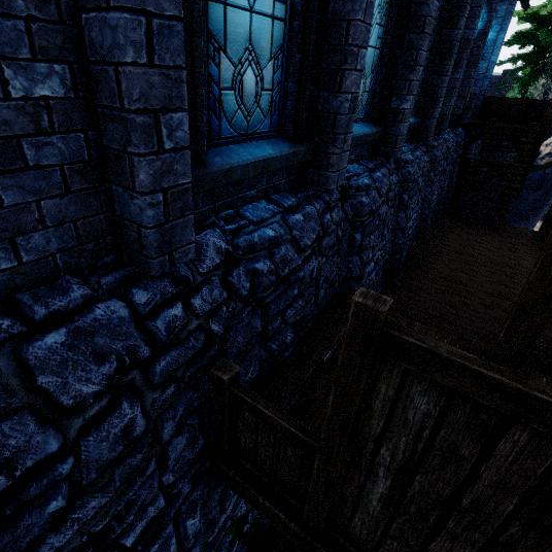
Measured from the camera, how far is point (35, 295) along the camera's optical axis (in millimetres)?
2065

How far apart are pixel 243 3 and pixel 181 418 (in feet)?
11.9

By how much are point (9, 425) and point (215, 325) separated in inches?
60.2

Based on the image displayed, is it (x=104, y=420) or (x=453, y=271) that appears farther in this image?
(x=453, y=271)

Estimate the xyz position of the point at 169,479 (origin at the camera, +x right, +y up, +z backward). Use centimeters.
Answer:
(-88, -167, -278)

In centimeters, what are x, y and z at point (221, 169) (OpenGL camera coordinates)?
(-50, 99, -298)

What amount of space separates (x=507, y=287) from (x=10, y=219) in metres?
9.81

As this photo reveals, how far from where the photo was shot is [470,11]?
8.81 metres

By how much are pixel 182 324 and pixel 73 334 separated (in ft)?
2.58

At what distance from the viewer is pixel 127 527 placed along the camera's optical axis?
2.52 m

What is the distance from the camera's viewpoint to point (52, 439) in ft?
6.01

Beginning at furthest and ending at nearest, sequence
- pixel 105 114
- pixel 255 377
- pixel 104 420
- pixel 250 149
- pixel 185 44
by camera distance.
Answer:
1. pixel 255 377
2. pixel 250 149
3. pixel 185 44
4. pixel 104 420
5. pixel 105 114

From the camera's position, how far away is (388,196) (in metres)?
6.66

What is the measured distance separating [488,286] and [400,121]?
4.77 meters

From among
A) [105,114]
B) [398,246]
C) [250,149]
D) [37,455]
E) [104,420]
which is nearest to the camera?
[37,455]

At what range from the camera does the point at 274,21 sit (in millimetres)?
3186

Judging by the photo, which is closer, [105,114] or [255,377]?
[105,114]

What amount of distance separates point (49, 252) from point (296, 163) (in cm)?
288

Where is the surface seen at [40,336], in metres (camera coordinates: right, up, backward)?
(-1.38, -0.35, -1.90)

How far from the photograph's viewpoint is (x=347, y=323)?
5.46 ft

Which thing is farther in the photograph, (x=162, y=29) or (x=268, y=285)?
(x=268, y=285)

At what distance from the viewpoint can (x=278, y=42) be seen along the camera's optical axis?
3.35 meters

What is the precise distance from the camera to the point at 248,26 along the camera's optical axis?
9.63 feet
